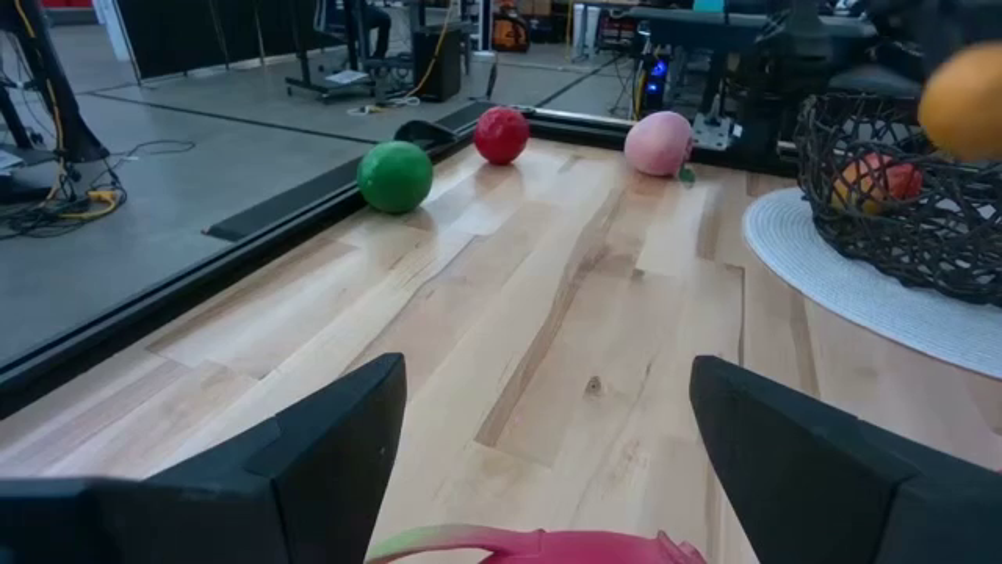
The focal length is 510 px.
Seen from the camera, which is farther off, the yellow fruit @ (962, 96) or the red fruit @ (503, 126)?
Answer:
The red fruit.
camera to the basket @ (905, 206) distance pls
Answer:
It's about 40.0 cm away.
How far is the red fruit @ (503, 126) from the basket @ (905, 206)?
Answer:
It comes to 40.1 cm.
